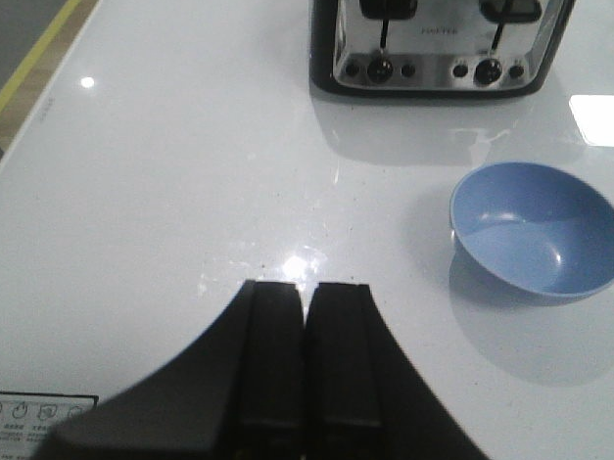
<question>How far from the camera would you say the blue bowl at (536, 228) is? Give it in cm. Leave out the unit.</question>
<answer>43.8</answer>
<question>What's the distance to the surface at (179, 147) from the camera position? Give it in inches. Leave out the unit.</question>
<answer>20.4</answer>
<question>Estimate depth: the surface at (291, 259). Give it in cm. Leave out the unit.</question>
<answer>42.9</answer>
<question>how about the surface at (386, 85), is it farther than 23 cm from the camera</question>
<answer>Yes</answer>
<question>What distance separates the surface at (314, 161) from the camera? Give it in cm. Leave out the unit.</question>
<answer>50.1</answer>
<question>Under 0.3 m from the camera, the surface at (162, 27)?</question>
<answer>No</answer>
